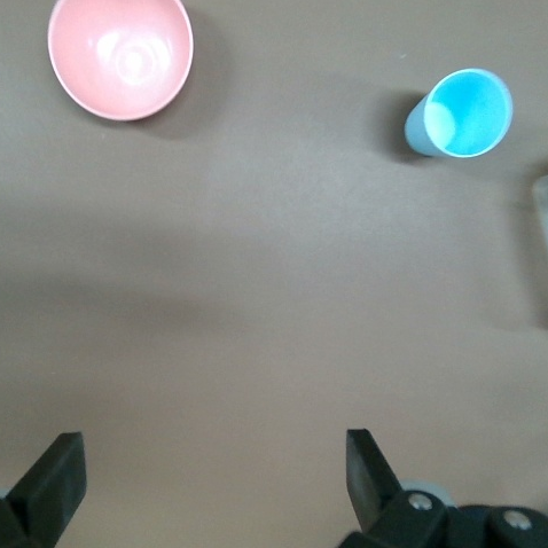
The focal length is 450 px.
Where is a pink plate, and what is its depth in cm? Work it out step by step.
Location: (120, 52)
Edge pixels: (51, 59), (192, 59)
Size in the image = 192 - 51 = 141 px
Actual size ~ 13.2 cm
Distance = focal length * actual size / size in the image = 450 * 13.2 / 141 = 42.1 cm
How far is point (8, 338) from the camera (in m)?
0.51
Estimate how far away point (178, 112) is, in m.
0.47
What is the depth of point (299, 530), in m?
0.54
